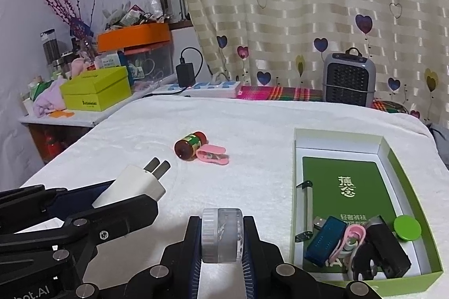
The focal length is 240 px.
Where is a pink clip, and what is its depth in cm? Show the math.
Position in the image: (207, 153)
Edge pixels: (196, 151), (228, 157)
Apparent size = √((228 − 196)² + (157 − 151)²) = 33 px
Actual size ≈ 5.0 cm
Distance = focal length × actual size ÷ apparent size = 240 × 5.0 ÷ 33 = 36.4 cm
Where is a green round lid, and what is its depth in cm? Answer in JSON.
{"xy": [408, 228], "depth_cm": 17.5}
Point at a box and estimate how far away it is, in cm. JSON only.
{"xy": [93, 91], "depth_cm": 66.0}
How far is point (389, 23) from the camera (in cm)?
52.6
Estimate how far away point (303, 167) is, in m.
0.320
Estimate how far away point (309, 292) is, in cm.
6.5
